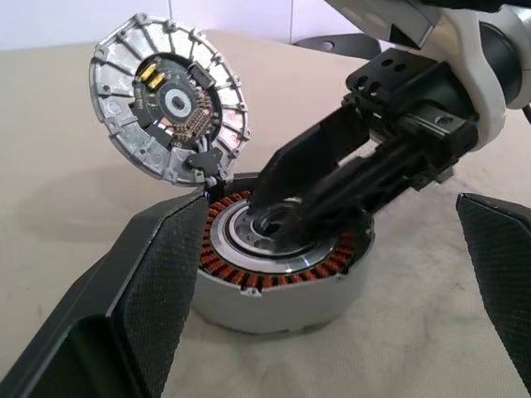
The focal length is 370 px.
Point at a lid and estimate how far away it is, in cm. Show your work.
Position in the image: (167, 98)
Edge pixels: (114, 31), (226, 175)
Size in pixels = sqrt((226 - 114)^2 + (175 - 31)^2) = 182 px
Real size ≈ 8.4 cm
Depth = focal length * real size / size in pixels = 370 * 8.4 / 182 = 17.1 cm
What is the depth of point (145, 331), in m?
0.06
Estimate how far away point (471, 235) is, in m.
0.09
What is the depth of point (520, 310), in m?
0.07
